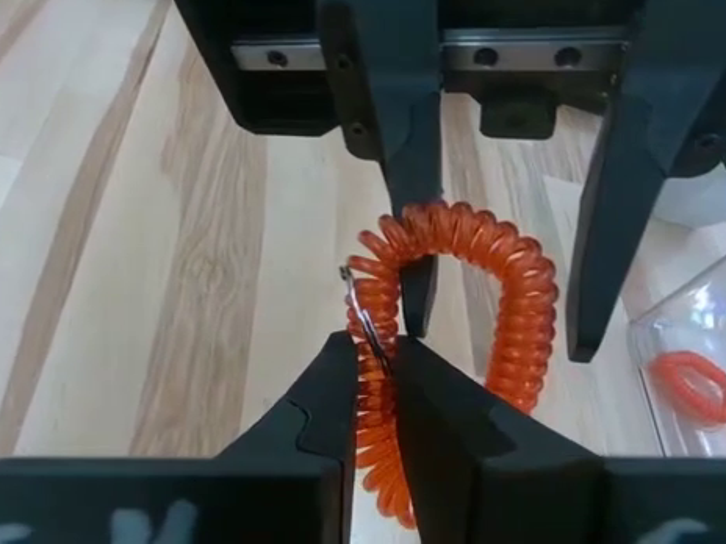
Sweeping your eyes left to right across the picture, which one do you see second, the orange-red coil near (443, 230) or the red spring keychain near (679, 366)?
the red spring keychain
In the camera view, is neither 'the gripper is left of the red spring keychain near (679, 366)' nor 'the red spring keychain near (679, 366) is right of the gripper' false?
yes
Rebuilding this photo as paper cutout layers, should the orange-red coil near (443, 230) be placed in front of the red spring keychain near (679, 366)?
yes
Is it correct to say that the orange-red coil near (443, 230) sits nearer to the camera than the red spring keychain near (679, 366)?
yes
